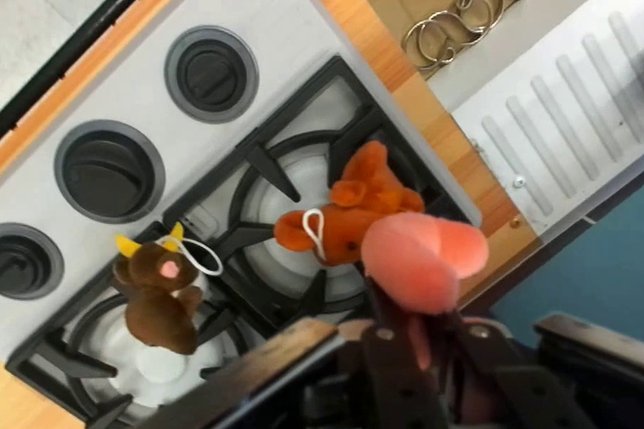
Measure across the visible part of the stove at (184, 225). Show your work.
Real span ≈ 28.5 cm
Edges: (7, 369), (373, 73)
Span in pixels = √((373 − 7)² + (369 − 73)²) = 471 px
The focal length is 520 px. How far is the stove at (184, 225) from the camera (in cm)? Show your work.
Depth = focal length × real span ÷ span in pixels = 520 × 28.5 ÷ 471 = 31.5 cm
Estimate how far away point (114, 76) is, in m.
0.273
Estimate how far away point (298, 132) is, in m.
0.290
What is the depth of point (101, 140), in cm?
28.1
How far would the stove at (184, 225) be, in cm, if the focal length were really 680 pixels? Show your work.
Depth = focal length × real span ÷ span in pixels = 680 × 28.5 ÷ 471 = 41.1 cm
